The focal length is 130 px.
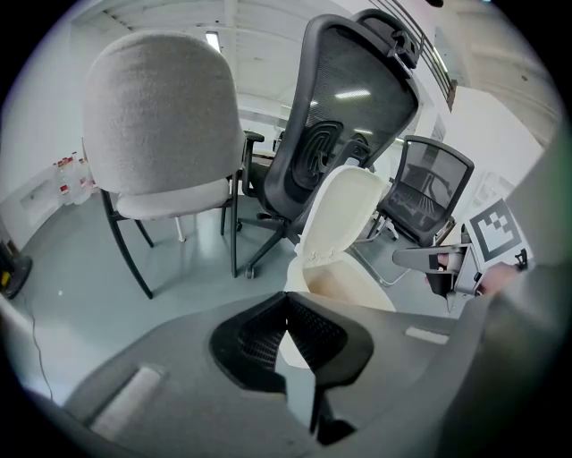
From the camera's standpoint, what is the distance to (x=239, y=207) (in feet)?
3.99

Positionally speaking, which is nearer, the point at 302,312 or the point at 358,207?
the point at 302,312

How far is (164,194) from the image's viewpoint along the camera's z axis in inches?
11.03

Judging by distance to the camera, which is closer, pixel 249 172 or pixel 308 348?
pixel 308 348

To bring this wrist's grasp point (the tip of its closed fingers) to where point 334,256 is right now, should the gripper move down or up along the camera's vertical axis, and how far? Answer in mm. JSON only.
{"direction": "down", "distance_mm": 32}

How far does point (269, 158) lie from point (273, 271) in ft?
3.73

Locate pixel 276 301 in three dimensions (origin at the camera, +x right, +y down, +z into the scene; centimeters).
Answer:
(-0.7, 5.4, 9.0)

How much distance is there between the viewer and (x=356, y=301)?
1.138 feet

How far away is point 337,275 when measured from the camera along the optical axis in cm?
40.5

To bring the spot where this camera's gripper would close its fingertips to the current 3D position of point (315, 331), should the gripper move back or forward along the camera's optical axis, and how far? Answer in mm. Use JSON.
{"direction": "back", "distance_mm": 39}

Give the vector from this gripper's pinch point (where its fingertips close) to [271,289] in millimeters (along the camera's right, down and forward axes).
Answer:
(-82, 266, 536)

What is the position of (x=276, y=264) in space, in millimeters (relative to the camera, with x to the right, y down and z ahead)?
(-55, 226, 786)

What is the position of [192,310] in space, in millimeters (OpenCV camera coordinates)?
(-398, 361, 453)

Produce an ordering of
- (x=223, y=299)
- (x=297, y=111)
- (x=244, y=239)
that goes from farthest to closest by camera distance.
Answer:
1. (x=244, y=239)
2. (x=223, y=299)
3. (x=297, y=111)

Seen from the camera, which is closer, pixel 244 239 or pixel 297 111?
pixel 297 111

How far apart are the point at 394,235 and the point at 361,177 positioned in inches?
71.03

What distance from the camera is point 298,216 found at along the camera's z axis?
473mm

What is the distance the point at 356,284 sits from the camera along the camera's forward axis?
1.146ft

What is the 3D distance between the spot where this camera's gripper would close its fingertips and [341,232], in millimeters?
273

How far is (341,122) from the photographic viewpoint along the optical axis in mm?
350

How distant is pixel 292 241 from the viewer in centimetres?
81.4

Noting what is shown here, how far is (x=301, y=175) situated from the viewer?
0.47 m

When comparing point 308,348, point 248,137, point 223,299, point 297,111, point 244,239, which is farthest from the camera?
point 244,239

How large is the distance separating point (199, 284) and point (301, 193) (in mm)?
627

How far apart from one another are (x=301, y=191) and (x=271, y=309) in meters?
0.45

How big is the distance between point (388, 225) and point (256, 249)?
1.77 metres

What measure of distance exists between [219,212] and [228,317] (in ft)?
3.74
